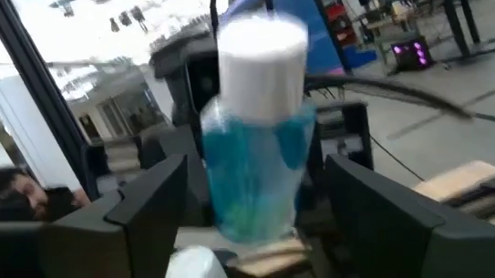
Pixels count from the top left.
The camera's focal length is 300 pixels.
Which is physically smaller: the bottle, or the white cap located at (262, 40)?
Answer: The white cap
From the white cap located at (262, 40) to the bottle located at (257, 118): what is the 3D move in camera-relative left/right, up/down and forward/back?
Answer: 1 millimetre to the left, 19 millimetres down, 6 millimetres forward
